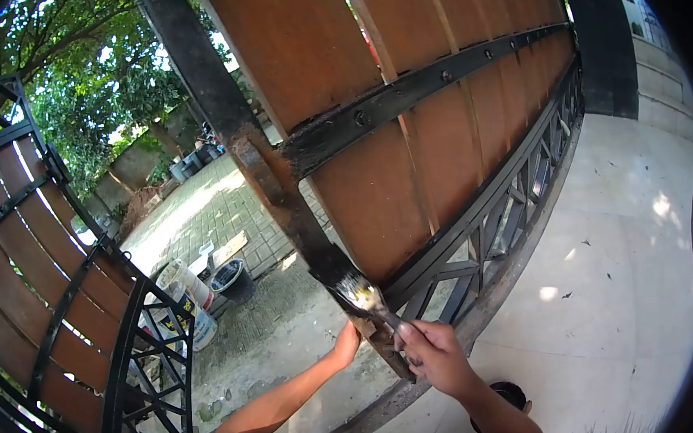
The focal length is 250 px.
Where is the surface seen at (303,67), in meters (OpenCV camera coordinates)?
(-0.041, -0.151, 0.219)

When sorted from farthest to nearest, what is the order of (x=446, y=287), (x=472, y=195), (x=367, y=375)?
1. (x=446, y=287)
2. (x=367, y=375)
3. (x=472, y=195)

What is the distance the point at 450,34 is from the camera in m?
0.310

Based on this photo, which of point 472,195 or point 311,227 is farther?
point 472,195

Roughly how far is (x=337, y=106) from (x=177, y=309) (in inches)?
54.00

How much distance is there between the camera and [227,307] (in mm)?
1455

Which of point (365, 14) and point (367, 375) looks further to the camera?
point (367, 375)

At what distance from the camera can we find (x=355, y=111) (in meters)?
0.248

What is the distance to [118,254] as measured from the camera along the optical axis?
29.93 inches

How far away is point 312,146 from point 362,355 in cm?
74.3

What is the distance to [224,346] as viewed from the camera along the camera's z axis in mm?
1147

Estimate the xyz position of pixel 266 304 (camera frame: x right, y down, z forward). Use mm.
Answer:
(-442, 492, 1298)

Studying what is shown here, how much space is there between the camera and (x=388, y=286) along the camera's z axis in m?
0.406

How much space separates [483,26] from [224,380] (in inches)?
61.05

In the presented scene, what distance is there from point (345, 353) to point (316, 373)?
0.212 feet

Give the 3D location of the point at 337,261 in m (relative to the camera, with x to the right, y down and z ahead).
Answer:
(-0.010, 0.052, 0.289)

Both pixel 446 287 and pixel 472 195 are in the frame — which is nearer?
pixel 472 195

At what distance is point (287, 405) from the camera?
13.24 inches

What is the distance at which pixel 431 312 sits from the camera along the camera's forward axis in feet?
2.499

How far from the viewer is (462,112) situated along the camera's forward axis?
378 mm

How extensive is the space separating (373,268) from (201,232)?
297.7 centimetres

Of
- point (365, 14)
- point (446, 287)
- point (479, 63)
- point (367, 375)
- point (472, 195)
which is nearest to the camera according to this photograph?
point (365, 14)

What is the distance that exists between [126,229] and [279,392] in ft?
33.458
